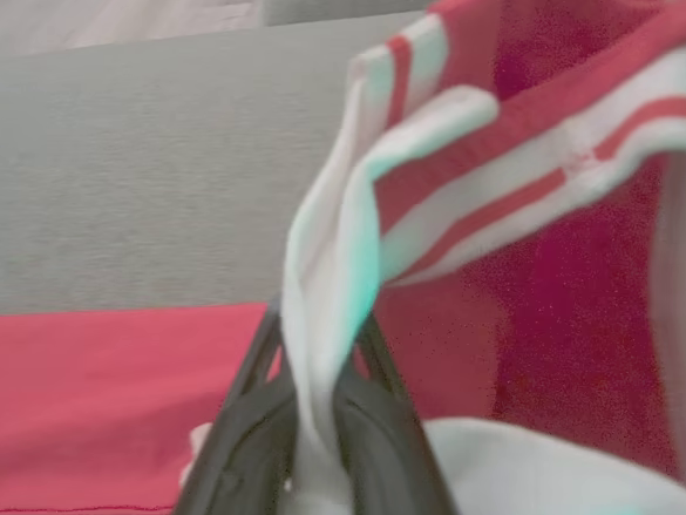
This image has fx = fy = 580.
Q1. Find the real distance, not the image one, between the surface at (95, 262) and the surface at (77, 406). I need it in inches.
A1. 3.3 inches

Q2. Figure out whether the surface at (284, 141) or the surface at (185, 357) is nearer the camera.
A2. The surface at (185, 357)

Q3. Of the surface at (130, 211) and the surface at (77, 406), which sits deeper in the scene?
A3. The surface at (130, 211)

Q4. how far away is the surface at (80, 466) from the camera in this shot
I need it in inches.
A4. 8.4 inches

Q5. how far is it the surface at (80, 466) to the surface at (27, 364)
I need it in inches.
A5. 2.4 inches

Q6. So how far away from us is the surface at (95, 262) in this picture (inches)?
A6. 11.2 inches

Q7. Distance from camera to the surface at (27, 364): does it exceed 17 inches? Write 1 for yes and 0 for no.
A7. 0

